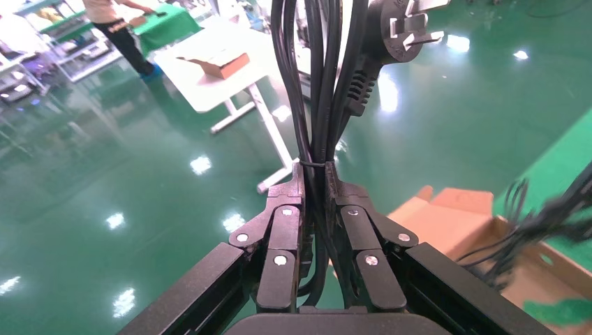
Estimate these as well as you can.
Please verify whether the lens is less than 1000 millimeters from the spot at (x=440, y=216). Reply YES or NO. YES.
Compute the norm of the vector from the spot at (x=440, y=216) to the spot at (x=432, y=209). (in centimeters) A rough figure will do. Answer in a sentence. The estimated distance from the spot at (x=432, y=209) to the spot at (x=440, y=216) is 2 centimeters.
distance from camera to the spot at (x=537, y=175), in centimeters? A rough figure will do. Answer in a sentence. The range from the camera to the spot at (x=537, y=175) is 56 centimeters.
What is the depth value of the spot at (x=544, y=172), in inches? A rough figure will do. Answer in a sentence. The spot at (x=544, y=172) sits 22 inches from the camera.
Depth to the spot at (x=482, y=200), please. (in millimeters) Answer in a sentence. In camera coordinates, the spot at (x=482, y=200) has a depth of 525 millimeters.
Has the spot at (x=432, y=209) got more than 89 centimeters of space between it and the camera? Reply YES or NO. NO.
